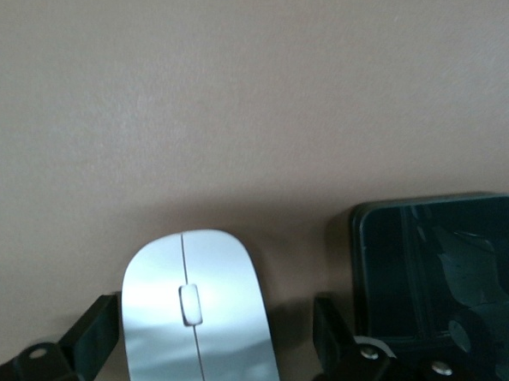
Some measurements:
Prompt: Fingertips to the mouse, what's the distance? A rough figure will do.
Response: approx. 4 centimeters

